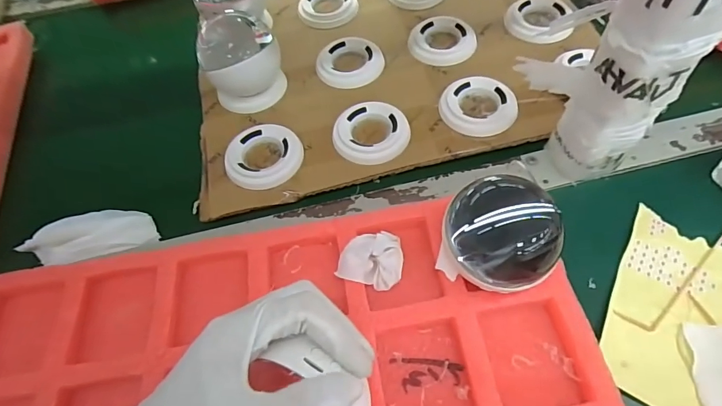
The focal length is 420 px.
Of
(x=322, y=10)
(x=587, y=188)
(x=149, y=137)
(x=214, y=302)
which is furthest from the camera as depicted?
(x=149, y=137)

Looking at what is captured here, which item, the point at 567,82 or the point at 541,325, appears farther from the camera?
the point at 567,82

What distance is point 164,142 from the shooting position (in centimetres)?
65.2

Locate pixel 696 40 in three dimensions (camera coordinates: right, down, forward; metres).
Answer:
(0.193, -0.093, 0.239)

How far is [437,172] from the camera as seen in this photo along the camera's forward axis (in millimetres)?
379

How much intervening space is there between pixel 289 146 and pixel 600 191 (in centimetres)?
27.5

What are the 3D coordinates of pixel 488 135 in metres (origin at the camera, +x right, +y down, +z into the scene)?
(0.119, -0.063, 0.387)

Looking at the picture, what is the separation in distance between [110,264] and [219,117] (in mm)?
176

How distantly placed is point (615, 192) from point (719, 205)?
0.081 metres

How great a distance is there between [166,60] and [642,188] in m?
0.655

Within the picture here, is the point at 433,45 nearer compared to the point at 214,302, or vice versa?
the point at 214,302

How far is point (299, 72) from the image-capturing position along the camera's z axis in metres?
0.449

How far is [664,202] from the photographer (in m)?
0.346

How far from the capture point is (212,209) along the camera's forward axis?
0.365 metres

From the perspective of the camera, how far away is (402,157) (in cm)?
38.1

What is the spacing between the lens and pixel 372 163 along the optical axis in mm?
378

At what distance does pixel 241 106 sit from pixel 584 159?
32.0 centimetres

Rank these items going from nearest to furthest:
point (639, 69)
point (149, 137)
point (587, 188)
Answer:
1. point (639, 69)
2. point (587, 188)
3. point (149, 137)

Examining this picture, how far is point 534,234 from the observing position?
0.261 metres

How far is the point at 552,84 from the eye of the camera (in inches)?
13.12

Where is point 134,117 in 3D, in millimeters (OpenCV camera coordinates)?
(-326, -124, 600)

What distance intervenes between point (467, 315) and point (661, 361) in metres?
0.136
